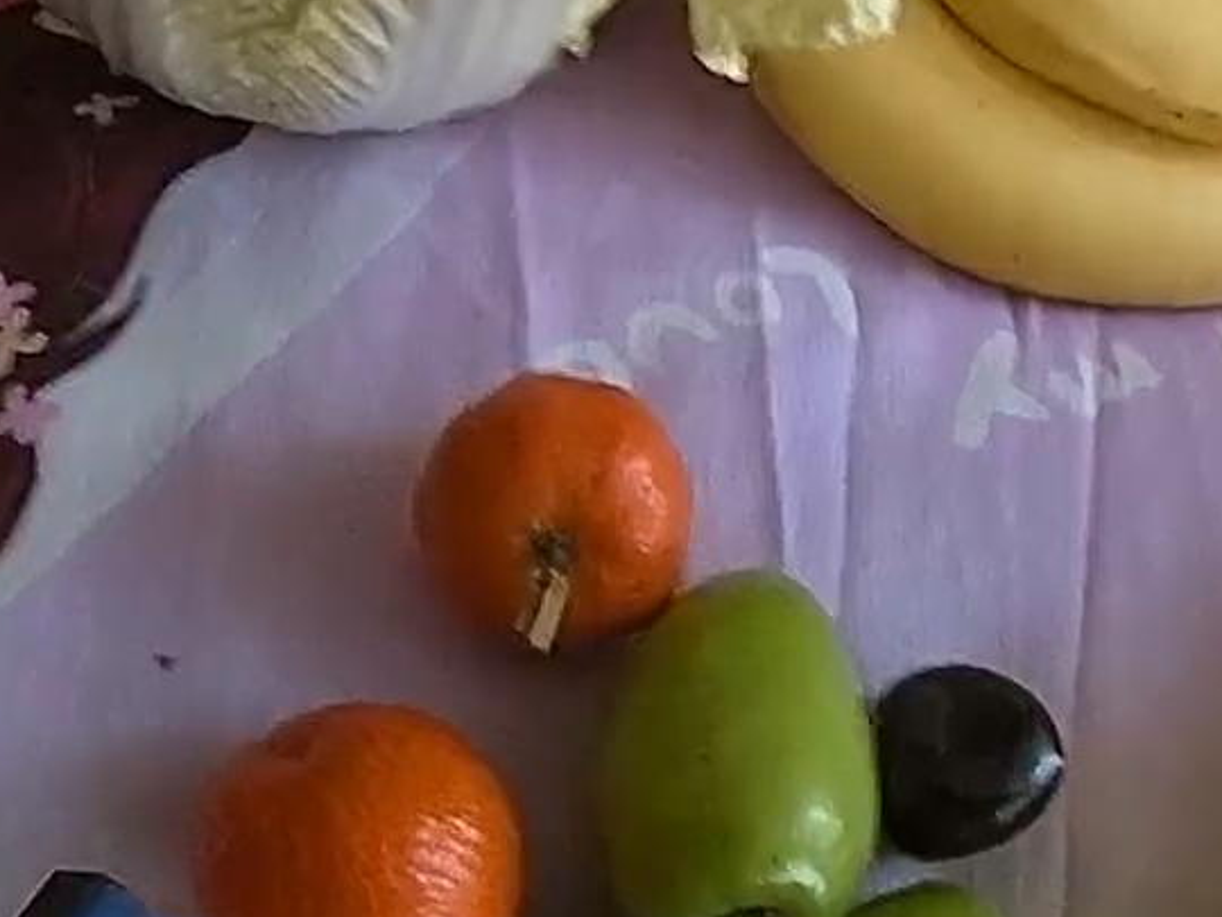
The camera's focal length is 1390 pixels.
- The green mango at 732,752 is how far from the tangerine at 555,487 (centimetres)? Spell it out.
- Four centimetres
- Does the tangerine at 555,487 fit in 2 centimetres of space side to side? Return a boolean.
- False
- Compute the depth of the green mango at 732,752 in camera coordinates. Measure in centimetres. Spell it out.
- Sixteen centimetres
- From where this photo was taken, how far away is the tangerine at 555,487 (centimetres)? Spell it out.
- Eighteen centimetres
